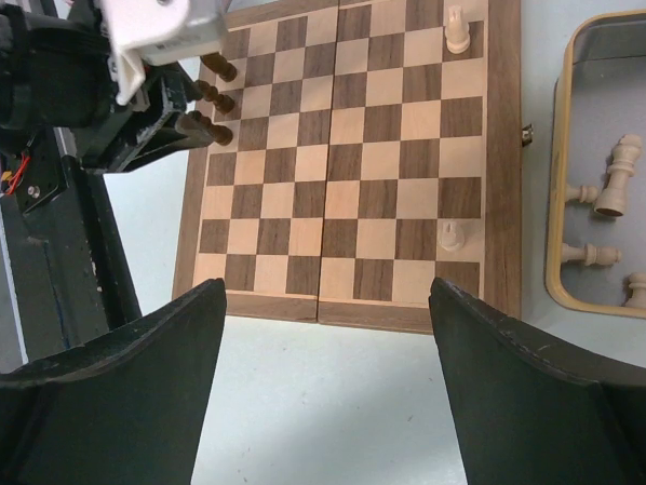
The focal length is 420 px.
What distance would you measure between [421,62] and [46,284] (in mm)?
451

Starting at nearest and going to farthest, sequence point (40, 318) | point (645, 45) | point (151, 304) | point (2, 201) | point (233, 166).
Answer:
point (645, 45), point (233, 166), point (151, 304), point (40, 318), point (2, 201)

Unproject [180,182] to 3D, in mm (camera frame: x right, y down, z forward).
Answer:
(-143, -61, 426)

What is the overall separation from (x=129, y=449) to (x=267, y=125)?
32.0 cm

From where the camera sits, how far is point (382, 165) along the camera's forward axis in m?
0.32

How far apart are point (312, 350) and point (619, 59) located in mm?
312

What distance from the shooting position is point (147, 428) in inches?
3.45

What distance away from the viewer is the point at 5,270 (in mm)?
504

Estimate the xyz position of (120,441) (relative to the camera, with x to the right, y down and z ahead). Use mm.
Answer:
(-37, 36, 77)

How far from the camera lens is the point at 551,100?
1.007 ft

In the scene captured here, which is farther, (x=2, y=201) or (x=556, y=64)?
(x=2, y=201)

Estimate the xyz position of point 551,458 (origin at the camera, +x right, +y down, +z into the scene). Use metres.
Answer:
(0.038, 0.036, 0.069)

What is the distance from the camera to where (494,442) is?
92 millimetres

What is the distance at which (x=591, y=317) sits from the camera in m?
0.28

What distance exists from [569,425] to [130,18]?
0.20 metres

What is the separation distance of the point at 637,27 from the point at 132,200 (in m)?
0.45

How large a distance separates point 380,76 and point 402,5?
61 millimetres

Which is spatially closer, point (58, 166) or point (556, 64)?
point (556, 64)

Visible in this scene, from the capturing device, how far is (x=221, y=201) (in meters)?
0.37

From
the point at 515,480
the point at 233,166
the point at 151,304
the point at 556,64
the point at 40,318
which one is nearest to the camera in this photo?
the point at 515,480

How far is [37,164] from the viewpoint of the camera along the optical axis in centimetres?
50.4

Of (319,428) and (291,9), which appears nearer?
(319,428)

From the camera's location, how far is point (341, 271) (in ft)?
1.05
